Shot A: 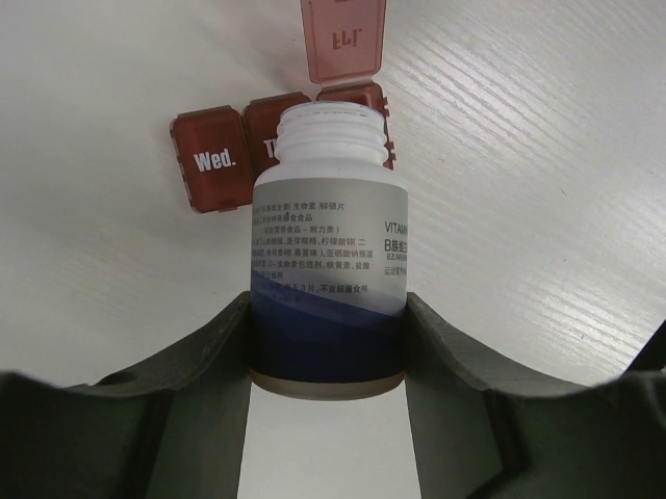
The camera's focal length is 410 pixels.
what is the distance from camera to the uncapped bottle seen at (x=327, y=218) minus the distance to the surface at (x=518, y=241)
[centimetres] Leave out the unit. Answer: -9.8
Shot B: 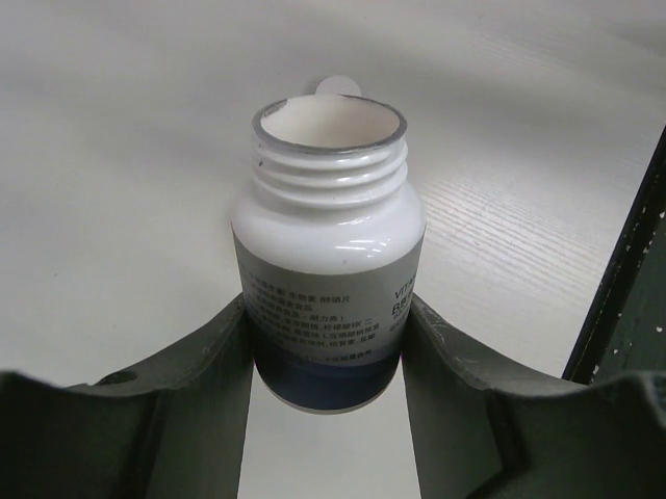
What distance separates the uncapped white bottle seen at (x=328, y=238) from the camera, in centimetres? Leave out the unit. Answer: 9.3
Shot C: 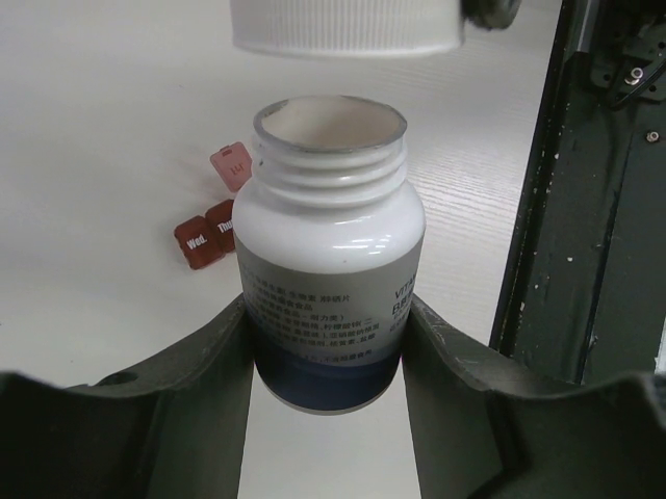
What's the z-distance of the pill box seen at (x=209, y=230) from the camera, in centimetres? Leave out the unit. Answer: 32.8
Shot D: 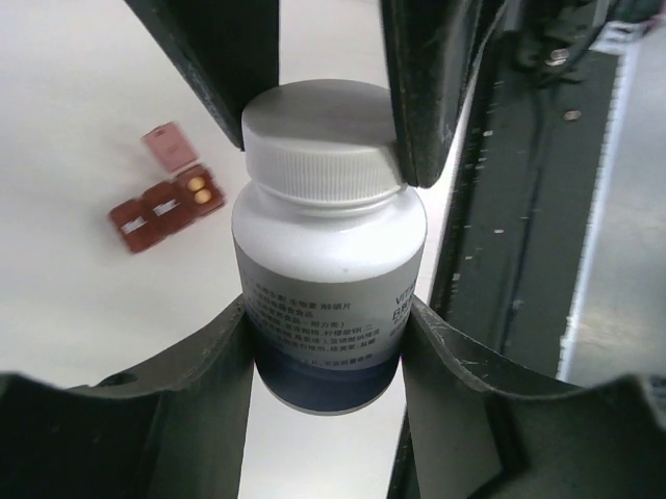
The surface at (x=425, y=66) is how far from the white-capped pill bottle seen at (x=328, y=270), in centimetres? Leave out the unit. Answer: 4.6
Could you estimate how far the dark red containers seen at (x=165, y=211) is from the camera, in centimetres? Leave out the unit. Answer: 31.9
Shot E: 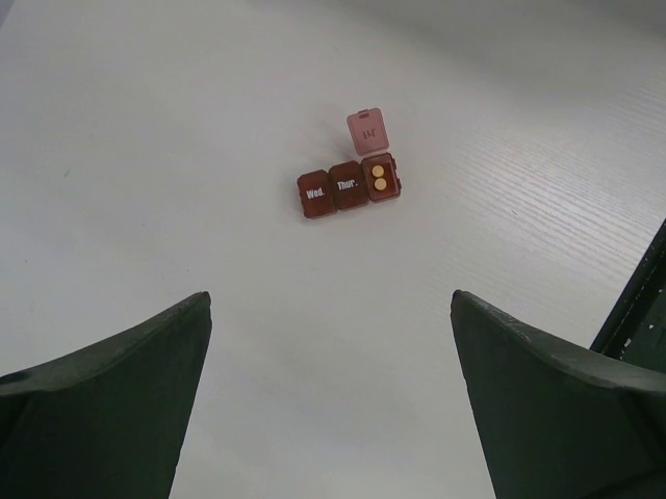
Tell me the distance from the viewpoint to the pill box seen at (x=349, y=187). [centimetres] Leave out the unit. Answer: 34.7
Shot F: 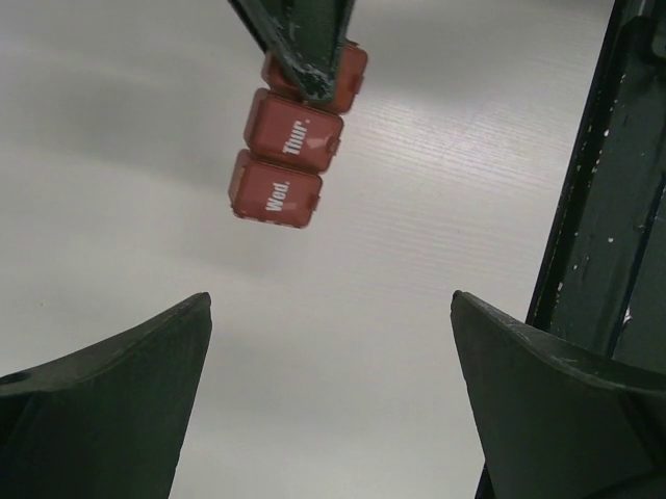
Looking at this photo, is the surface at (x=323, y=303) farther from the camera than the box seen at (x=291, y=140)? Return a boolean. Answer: true
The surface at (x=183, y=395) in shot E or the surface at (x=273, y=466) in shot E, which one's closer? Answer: surface at (x=183, y=395) in shot E
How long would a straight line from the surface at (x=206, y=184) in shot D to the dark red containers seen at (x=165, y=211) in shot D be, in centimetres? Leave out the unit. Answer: 3.8
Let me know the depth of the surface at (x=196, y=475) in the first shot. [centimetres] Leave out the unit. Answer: 8.1
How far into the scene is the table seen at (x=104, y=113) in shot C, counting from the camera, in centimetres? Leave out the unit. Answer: 35.6
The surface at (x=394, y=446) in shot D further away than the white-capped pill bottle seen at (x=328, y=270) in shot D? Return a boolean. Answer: true
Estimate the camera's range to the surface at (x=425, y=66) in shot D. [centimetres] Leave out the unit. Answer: 6.1
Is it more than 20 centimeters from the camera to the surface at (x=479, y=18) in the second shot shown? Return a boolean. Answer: true
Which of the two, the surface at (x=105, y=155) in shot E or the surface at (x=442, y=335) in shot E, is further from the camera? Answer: surface at (x=105, y=155) in shot E
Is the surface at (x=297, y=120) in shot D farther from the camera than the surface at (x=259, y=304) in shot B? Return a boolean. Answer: false
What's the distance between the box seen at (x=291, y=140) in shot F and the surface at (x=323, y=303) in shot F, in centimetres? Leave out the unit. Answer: 19.5
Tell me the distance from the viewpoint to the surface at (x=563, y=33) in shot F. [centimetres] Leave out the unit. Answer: 33.6
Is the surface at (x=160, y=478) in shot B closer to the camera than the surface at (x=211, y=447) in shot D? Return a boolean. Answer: true
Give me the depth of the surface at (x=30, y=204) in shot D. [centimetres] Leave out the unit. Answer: 32.7
